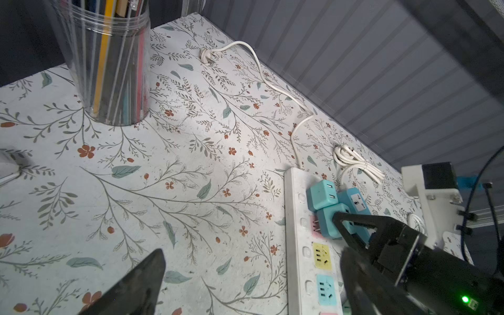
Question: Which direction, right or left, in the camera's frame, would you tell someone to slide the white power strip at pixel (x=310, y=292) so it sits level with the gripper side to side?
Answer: Left

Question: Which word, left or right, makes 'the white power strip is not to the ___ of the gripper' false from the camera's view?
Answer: Right

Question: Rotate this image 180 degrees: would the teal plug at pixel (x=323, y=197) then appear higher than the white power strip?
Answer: No

